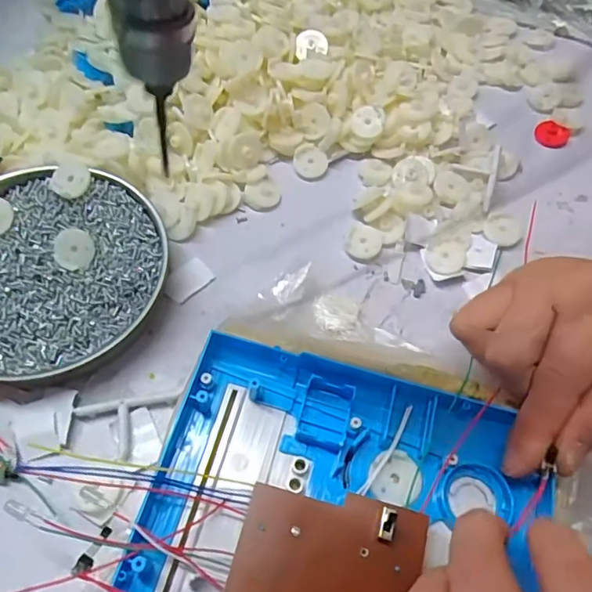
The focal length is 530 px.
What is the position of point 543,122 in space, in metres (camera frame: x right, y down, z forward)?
(0.179, -0.125, 0.386)

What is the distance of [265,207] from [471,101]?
0.581 feet

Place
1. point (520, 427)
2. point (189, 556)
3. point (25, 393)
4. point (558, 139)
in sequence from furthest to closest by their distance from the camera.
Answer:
1. point (558, 139)
2. point (25, 393)
3. point (520, 427)
4. point (189, 556)

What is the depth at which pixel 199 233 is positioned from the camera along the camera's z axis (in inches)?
13.25

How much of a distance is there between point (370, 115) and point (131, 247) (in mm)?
177

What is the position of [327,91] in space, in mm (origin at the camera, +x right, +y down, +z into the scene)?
(22, -140, 366)

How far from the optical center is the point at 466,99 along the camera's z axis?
39.2 cm

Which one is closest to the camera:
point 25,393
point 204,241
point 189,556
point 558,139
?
point 189,556

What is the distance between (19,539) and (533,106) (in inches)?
16.69

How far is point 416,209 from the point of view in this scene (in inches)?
13.22

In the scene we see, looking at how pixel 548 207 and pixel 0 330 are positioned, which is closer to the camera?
pixel 0 330

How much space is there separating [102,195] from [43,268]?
5.5 cm

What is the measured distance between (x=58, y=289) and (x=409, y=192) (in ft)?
0.72

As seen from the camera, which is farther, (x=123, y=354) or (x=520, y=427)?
(x=123, y=354)

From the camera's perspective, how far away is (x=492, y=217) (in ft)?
1.11

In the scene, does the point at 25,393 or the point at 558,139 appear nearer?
the point at 25,393

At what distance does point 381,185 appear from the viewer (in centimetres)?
35.7

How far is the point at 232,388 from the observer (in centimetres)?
24.7

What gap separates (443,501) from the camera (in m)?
0.23

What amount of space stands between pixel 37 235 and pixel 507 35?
1.258ft

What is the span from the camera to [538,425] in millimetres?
222

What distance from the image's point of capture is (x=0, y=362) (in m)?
0.28

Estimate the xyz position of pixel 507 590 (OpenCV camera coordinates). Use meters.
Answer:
(0.064, 0.089, 0.162)
